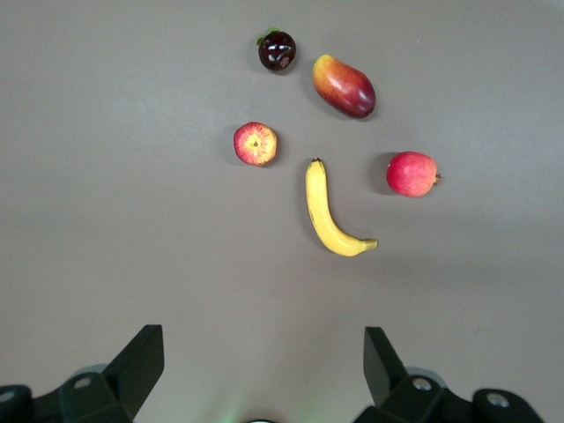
**Question:** If the banana got shoved toward the apple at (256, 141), would it move to the right from the camera's view?
A) yes
B) no
**Answer:** B

**Question:** To swap the banana and the apple, which way should someone at the camera slide the banana, left or right?
A) right
B) left
**Answer:** B

**Question:** Taking image rows numbered from the bottom, is the row of the dark purple round fruit at (277, 48) minus the row of the apple positive or negative?
A) negative
B) positive
**Answer:** B

